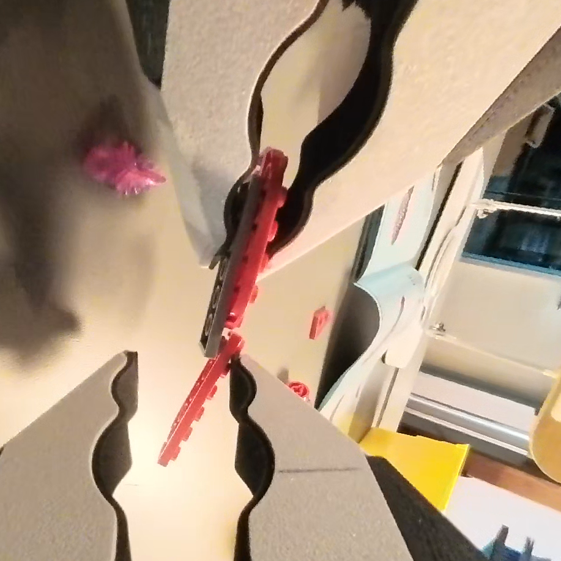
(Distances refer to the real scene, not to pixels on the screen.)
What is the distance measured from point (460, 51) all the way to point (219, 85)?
42 millimetres

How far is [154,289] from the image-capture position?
0.547ft

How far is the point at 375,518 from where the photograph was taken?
78 millimetres

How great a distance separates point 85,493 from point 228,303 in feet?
0.230

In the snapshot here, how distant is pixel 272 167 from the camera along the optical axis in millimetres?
132

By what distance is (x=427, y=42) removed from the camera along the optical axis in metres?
0.102

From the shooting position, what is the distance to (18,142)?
11.2 cm

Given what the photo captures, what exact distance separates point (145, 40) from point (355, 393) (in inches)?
16.03

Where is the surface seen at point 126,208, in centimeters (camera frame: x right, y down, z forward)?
(-4.6, -2.0, 14.8)

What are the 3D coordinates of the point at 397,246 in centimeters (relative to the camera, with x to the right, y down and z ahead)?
(7.8, -1.9, 39.3)

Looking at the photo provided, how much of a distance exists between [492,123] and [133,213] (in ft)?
0.300

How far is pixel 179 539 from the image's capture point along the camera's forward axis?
0.760 ft

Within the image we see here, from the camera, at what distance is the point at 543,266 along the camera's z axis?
4.080 m

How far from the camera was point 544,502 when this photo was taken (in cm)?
275.7

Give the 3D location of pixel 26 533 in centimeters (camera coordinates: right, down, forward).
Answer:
(-4.0, 3.9, 6.5)

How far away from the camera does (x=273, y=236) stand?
5.28 inches
